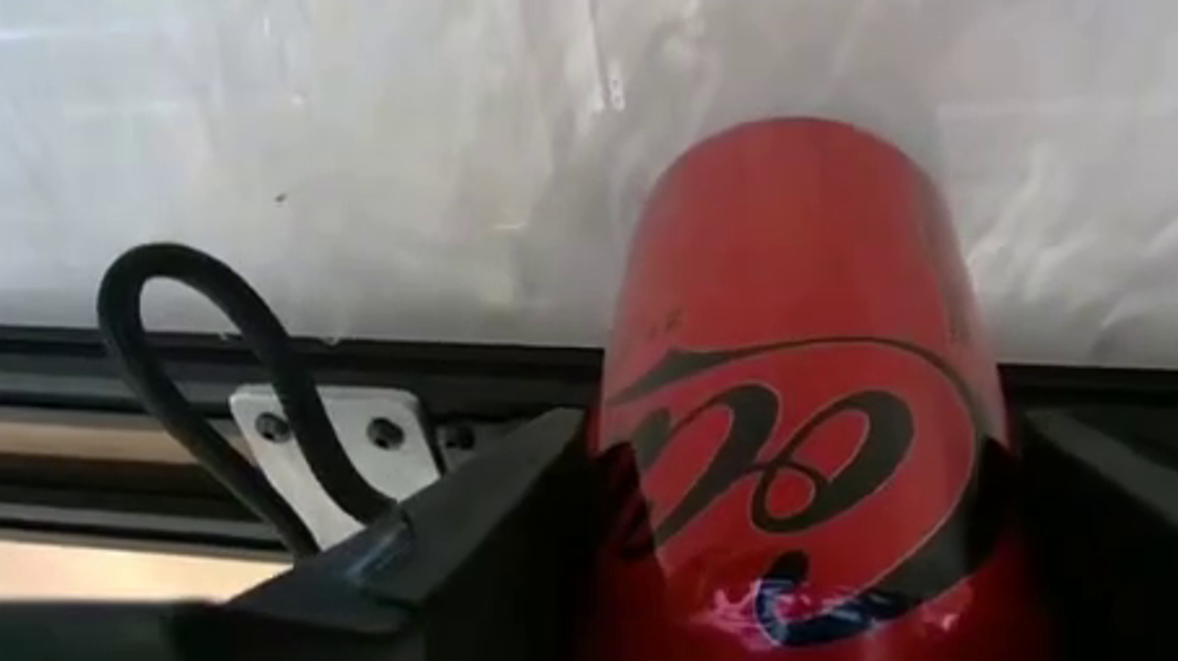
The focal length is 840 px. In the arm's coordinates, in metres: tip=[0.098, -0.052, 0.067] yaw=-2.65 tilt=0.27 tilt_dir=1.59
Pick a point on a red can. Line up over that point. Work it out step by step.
Red can: pixel (803, 441)
Spot straight below the gripper: (793, 181)
Error right in the image ~ 0.003 m
Error up in the image ~ 0.016 m (measured parallel to the ground, though from here the point appears below the landing spot)
Image right, in the arm's axes = (cos(yaw), sin(yaw)) = (cos(-2.65), sin(-2.65)) = (-0.882, -0.472)
Image up, in the arm's axes = (-sin(yaw), cos(yaw)) = (0.472, -0.882)
Move = error right * image right + error up * image up = 0.003 * (-0.882, -0.472) + 0.016 * (0.472, -0.882) = (0.005, -0.016) m
New position = tip + move = (0.098, -0.052) + (0.005, -0.016) = (0.103, -0.068) m
Distance to move = sqrt(0.005**2 + (-0.016)**2) = 0.017 m
Lined up to begin with (within 0.02 m)? 0.017 < 0.02, so yes
